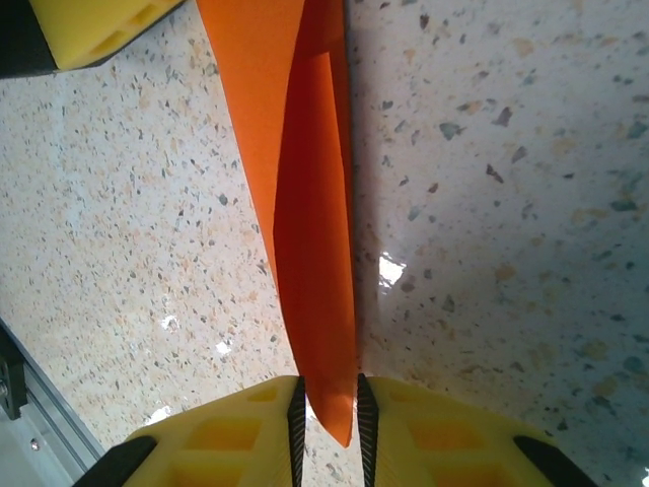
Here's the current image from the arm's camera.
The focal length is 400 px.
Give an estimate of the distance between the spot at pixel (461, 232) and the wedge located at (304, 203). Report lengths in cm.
4cm
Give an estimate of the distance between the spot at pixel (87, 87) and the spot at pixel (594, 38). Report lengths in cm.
17cm
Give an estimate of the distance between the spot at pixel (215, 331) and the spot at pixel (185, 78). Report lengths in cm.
8cm
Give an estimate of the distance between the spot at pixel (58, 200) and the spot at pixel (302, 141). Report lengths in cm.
16cm
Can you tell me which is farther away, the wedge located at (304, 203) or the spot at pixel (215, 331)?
The spot at pixel (215, 331)
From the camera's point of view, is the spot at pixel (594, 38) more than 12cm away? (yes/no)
No
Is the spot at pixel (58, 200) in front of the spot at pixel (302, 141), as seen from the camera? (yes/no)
No
